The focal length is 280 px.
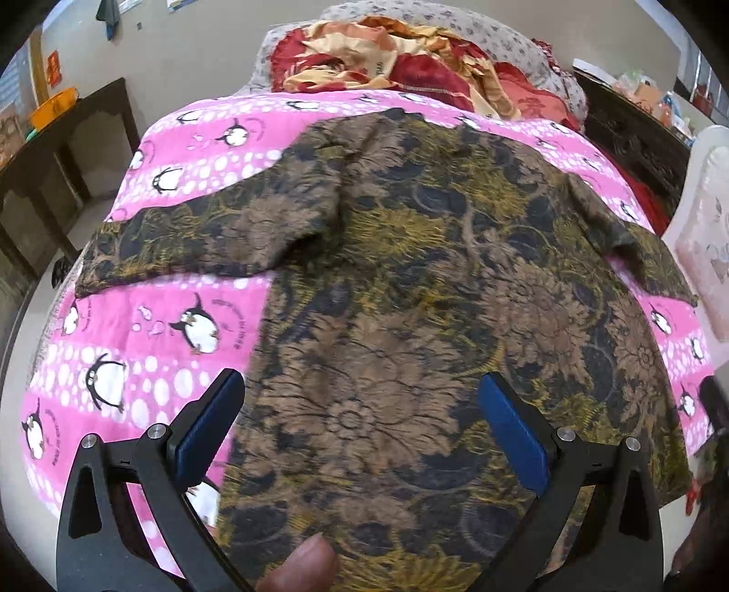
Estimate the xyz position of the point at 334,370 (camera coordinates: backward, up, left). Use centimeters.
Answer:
(-19.2, -5.1, 1.8)

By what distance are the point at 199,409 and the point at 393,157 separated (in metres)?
0.328

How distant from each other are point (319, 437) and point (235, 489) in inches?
2.68

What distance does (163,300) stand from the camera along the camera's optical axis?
0.216m

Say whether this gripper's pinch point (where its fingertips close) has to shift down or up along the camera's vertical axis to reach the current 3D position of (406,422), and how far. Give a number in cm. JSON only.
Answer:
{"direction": "down", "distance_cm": 4.8}

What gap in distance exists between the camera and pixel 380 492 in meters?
0.144

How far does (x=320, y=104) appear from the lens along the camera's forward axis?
0.344 metres

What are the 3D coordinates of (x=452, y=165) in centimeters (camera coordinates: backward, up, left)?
(-30.5, 16.3, -11.3)

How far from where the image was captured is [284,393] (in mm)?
176

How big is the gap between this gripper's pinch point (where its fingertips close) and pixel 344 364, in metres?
0.067

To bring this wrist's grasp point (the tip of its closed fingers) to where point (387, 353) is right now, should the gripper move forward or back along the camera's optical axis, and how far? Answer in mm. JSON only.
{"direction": "forward", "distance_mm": 70}

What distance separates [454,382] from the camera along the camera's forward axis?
18.8 cm

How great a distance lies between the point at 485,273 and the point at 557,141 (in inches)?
18.70

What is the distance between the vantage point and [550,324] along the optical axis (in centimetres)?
21.6

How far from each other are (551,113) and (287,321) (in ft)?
3.414

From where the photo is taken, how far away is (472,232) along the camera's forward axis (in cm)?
26.7

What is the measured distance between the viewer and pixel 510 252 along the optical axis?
261 mm

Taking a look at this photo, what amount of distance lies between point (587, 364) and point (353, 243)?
25.2cm

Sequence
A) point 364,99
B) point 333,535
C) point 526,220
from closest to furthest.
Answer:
point 333,535 < point 526,220 < point 364,99

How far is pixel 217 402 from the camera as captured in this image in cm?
8.3

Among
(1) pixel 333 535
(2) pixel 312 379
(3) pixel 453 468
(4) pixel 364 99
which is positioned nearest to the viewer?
(1) pixel 333 535

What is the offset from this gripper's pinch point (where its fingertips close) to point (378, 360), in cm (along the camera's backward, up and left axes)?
(-6.7, -1.0, -1.3)

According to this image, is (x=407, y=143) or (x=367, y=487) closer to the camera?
(x=367, y=487)

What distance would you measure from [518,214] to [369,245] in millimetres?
191

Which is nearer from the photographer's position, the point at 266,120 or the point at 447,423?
the point at 447,423

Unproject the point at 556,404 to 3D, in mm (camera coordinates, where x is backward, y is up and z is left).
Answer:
(-166, -82, -150)
